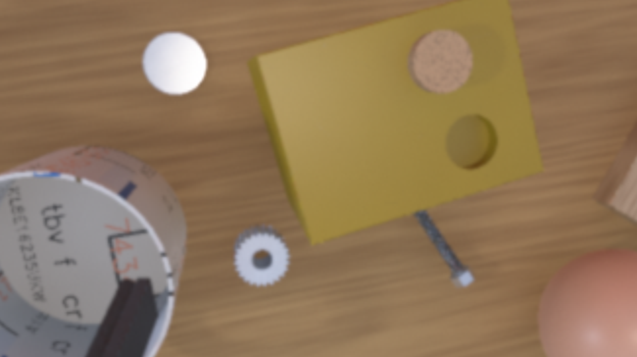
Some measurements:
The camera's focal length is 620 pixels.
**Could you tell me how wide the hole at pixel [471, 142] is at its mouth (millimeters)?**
Approx. 18mm.

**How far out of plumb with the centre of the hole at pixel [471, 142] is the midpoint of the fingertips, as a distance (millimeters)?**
Approx. 52mm.

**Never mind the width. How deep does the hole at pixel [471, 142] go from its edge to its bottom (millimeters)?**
Approx. 7mm.

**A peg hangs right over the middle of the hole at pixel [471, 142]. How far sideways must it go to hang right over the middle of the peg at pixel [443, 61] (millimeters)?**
Approx. 29mm.

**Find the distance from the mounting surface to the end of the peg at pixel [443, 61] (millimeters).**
Approx. 6mm.

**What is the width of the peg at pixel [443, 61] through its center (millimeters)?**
Approx. 19mm.

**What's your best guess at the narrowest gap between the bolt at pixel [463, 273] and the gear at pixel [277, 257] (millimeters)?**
Approx. 58mm.

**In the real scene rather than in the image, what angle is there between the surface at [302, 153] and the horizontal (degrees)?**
Approx. 0°.

